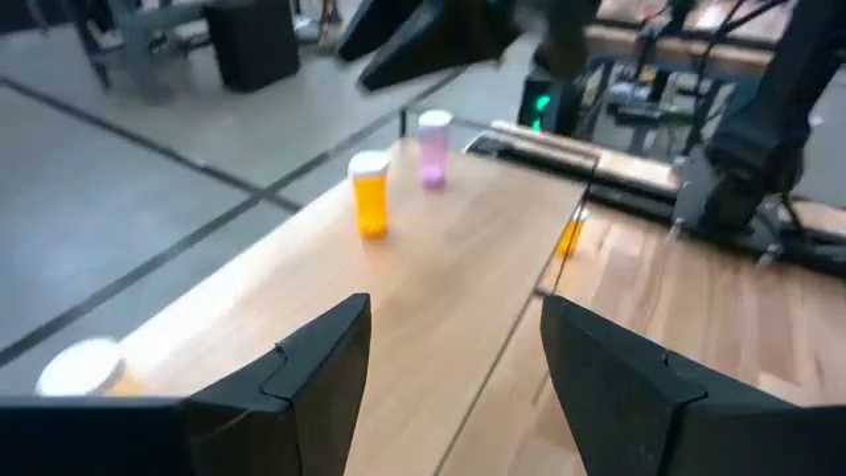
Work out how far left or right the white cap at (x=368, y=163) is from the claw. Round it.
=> 5 cm to the left.
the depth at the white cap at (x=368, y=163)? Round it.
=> About 30 cm.
